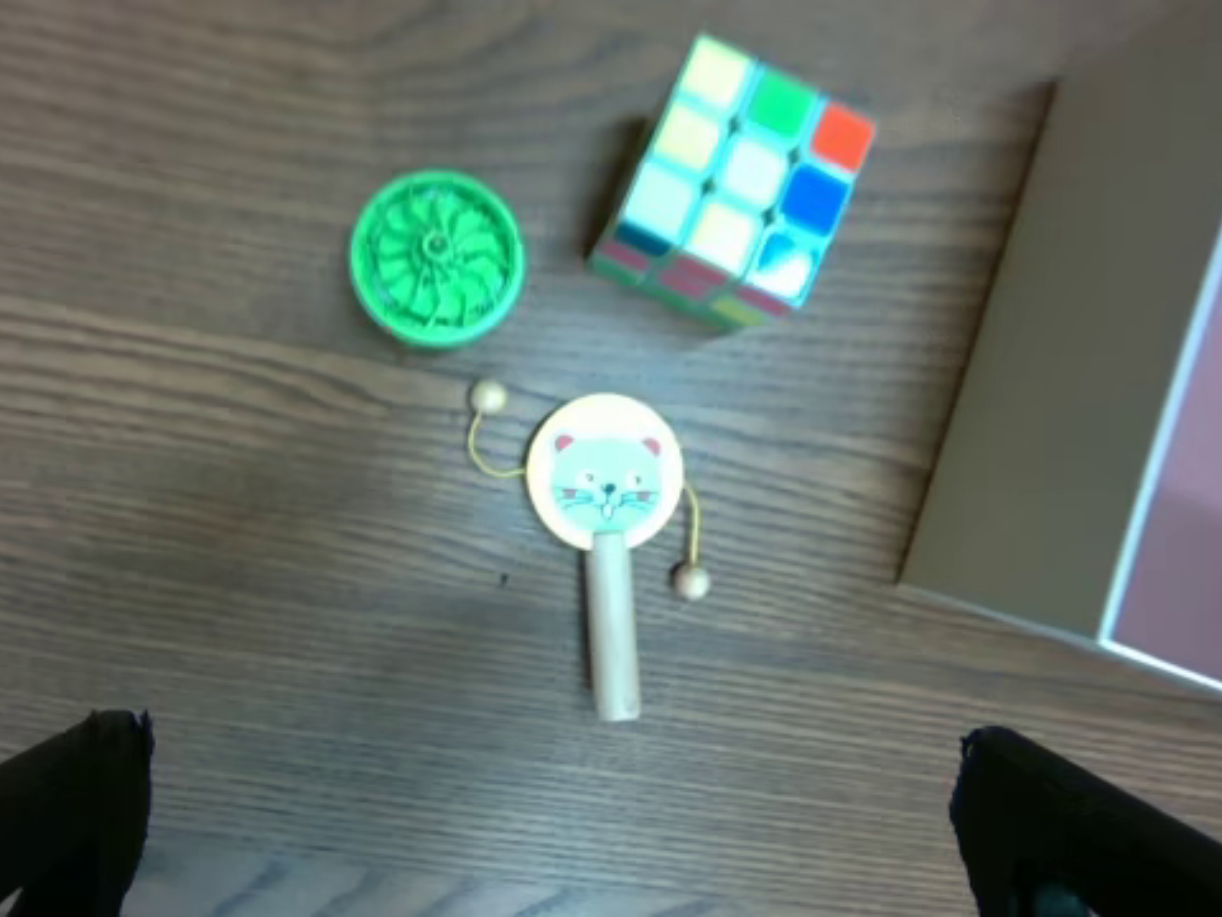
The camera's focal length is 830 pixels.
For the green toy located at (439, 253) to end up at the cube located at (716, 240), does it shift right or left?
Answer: Right.
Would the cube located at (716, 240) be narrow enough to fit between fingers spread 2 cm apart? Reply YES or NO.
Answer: NO.
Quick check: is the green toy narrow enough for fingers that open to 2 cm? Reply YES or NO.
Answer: NO.
